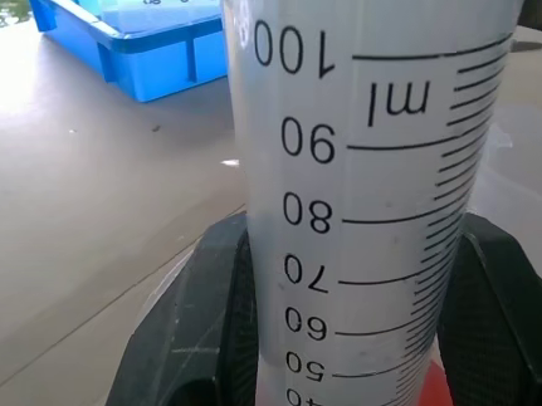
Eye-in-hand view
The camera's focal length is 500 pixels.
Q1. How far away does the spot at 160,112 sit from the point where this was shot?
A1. About 0.374m

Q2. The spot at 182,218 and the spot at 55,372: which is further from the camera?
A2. The spot at 182,218

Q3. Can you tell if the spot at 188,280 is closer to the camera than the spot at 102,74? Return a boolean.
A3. True

